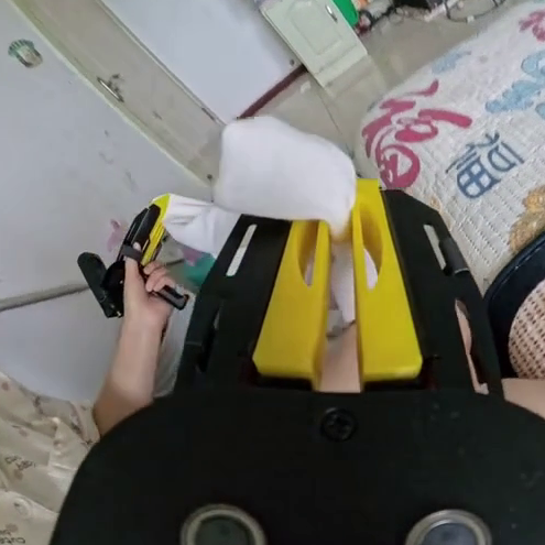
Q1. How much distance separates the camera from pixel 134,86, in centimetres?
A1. 256.9 centimetres

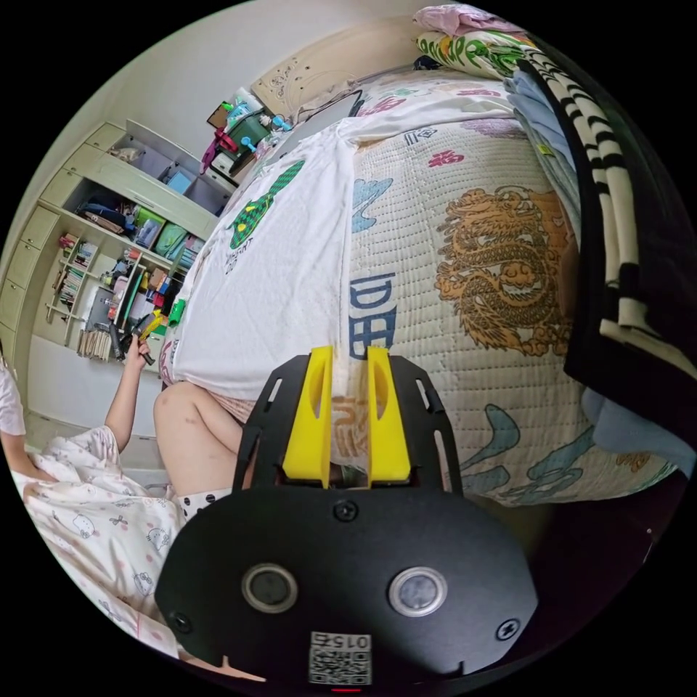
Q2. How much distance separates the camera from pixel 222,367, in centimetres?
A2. 40.4 centimetres

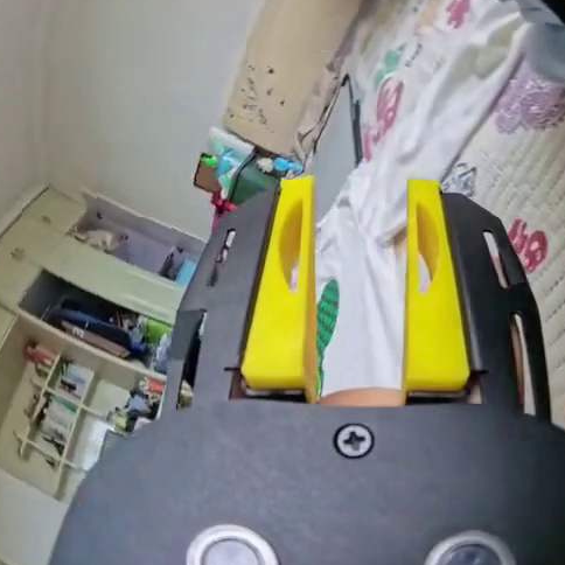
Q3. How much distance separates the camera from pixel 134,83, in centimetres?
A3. 271.4 centimetres

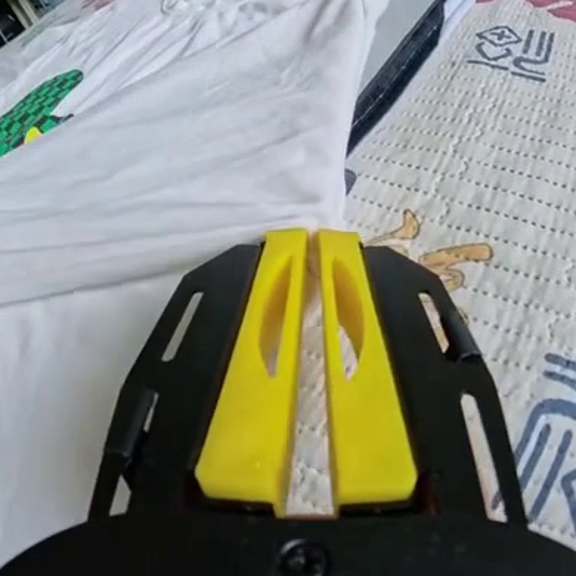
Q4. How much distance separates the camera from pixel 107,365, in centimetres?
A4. 23.3 centimetres

